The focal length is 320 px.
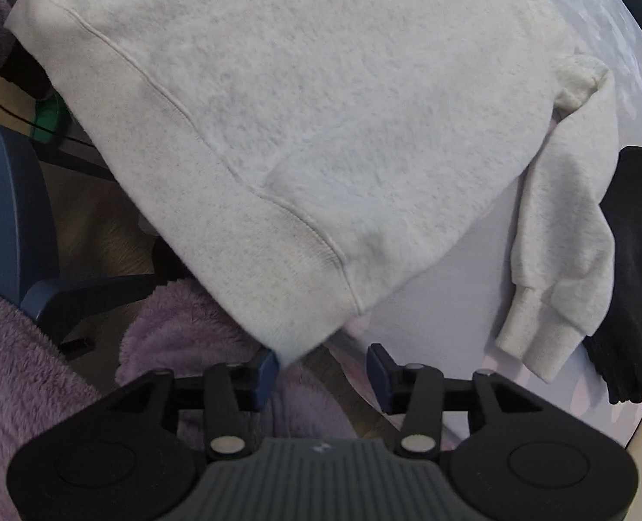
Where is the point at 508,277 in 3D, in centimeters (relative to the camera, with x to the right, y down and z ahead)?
(16.1, 1.4, 24.6)

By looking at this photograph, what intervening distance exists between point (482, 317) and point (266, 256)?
192mm

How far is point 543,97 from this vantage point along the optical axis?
22.0 cm

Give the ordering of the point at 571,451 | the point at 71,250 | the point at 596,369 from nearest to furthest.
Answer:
the point at 571,451 < the point at 596,369 < the point at 71,250

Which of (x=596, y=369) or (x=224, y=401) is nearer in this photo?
(x=224, y=401)

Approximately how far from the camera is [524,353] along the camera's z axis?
22.1cm

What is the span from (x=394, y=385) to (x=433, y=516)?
0.191ft

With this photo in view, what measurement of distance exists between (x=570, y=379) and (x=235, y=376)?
0.39m

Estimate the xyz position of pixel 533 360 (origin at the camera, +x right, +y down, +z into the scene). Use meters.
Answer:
(0.168, 0.078, 0.208)

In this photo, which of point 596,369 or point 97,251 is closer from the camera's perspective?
point 596,369

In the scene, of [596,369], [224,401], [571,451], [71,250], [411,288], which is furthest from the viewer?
[71,250]

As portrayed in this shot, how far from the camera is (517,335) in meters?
0.22

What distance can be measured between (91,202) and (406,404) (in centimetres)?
108.6

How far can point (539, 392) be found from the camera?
26.5 centimetres

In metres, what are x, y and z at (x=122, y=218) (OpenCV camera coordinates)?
(-0.606, -0.135, 0.856)

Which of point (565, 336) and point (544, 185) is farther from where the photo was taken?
point (544, 185)

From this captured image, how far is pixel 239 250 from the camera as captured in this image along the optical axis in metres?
0.14

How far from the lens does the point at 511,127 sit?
198 millimetres

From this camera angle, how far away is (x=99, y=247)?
0.84m

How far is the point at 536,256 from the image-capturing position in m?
0.23

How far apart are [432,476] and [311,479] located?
2.1cm

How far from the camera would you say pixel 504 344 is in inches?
8.83

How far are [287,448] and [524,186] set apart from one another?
0.28 metres
